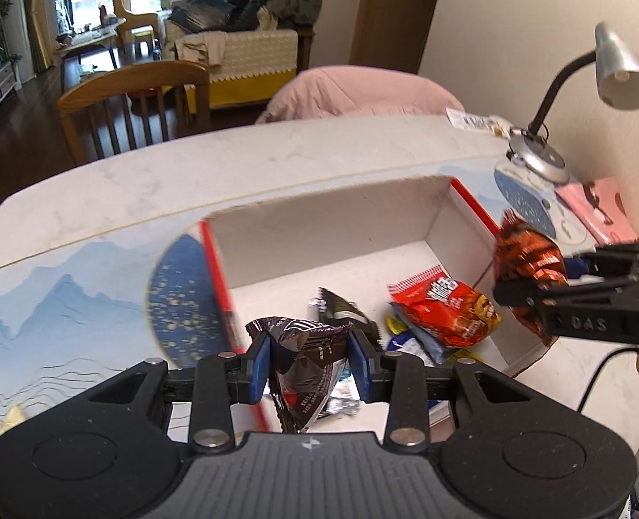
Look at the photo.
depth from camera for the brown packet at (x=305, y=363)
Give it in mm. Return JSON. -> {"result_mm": 133}
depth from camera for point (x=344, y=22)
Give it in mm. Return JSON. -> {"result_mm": 1768}
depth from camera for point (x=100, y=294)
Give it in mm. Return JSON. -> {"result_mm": 325}
